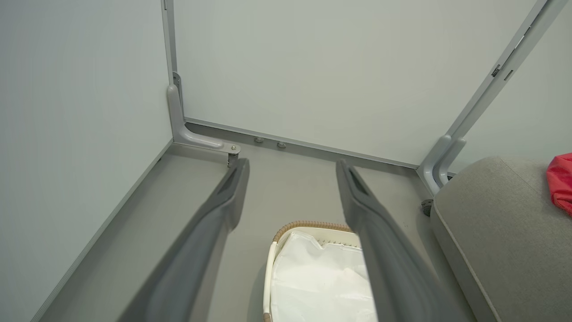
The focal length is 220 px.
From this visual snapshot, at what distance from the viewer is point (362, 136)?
2.606 ft

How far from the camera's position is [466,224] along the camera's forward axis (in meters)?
0.526

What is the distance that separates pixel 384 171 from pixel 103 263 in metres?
0.951

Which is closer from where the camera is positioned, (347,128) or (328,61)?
(328,61)

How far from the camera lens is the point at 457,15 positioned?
556 mm

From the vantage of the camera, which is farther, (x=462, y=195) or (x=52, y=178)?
(x=462, y=195)

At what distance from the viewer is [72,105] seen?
305 mm

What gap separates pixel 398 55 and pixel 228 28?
0.492 meters

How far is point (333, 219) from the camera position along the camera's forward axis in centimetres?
66.6

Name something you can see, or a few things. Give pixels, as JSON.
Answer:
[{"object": "clothing", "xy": [561, 181]}]

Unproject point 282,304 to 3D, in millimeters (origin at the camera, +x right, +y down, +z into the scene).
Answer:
(-7, 280, 400)

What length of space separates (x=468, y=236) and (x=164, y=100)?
84.4 centimetres

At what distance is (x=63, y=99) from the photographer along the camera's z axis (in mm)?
288

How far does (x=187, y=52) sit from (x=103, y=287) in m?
0.617

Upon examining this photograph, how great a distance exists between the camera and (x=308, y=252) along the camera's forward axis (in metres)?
0.484

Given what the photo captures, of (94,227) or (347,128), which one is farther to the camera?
(347,128)

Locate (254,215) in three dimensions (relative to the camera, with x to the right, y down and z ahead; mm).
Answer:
(-89, 176, 621)

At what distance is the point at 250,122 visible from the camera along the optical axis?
0.777m
